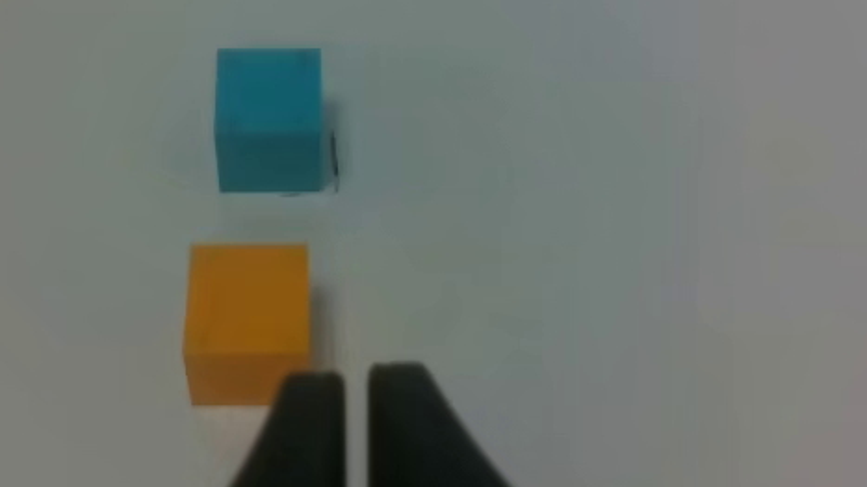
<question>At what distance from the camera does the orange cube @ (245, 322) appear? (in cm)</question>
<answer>36.5 cm</answer>
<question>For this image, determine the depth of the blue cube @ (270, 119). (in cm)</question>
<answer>41.6 cm</answer>
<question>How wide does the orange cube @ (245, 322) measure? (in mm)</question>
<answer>41 mm</answer>
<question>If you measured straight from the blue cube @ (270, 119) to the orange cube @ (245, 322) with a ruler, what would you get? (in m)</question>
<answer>0.084 m</answer>
